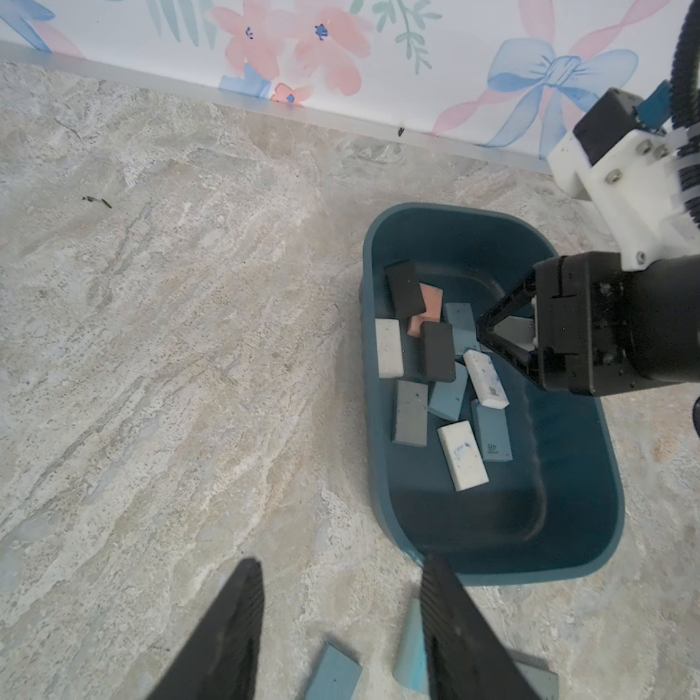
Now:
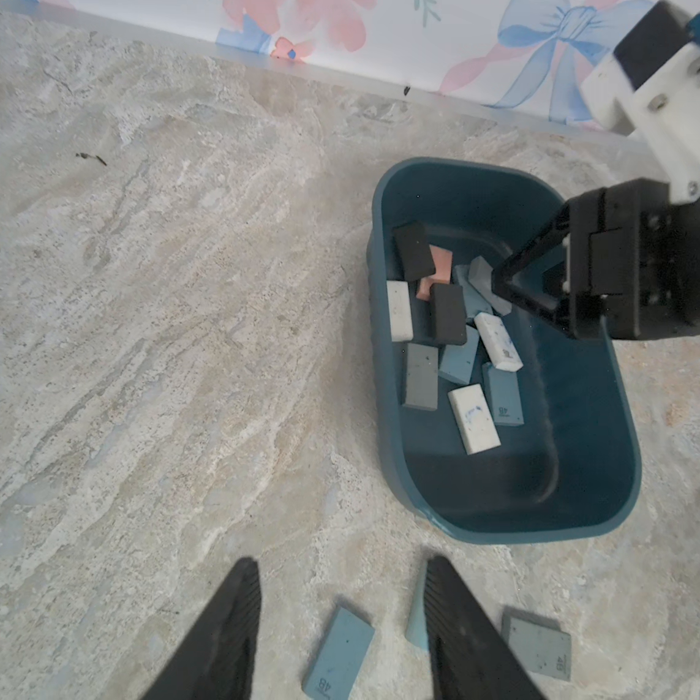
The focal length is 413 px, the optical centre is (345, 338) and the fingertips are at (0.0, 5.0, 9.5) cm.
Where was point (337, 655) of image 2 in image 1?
[325, 694]
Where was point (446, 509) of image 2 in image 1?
[434, 546]
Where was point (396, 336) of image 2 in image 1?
[386, 373]
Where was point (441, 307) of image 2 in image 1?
[431, 345]
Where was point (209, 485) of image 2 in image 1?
[202, 521]
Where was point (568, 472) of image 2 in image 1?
[555, 509]
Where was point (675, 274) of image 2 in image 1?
[628, 334]
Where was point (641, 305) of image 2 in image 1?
[595, 364]
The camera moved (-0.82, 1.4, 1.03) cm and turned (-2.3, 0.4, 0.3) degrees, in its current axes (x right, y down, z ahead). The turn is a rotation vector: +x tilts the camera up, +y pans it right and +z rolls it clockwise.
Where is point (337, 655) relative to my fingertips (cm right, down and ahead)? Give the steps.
In image 1: (325, 694)
Lens distortion: small, but non-square pixels can throw off triangulation
Depth by eye ≈ 23.5 cm
Right of the camera ≈ -0.4 cm
Down from the camera ≈ 16.9 cm
Offset = (right, down, depth) - fingertips = (-0.4, 16.9, 23.5) - (0.0, 5.0, 9.5) = (-0.4, 11.9, 14.0) cm
If I closed now, would that point be between the fingertips? no
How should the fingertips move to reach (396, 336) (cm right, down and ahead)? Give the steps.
In image 1: (386, 373)
Lens distortion: small, but non-square pixels can throw off triangulation
Depth by eye ≈ 31.0 cm
Right of the camera = (x - centre x) · depth / focal length = (396 - 345) · 31.0 / 413 = 3.8 cm
Down from the camera = (y - centre y) · depth / focal length = (336 - 338) · 31.0 / 413 = -0.2 cm
Offset = (right, down, depth) - fingertips = (3.8, -0.2, 31.0) - (0.0, 5.0, 9.5) = (3.8, -5.2, 21.5) cm
If I closed now, would that point be between the fingertips? no
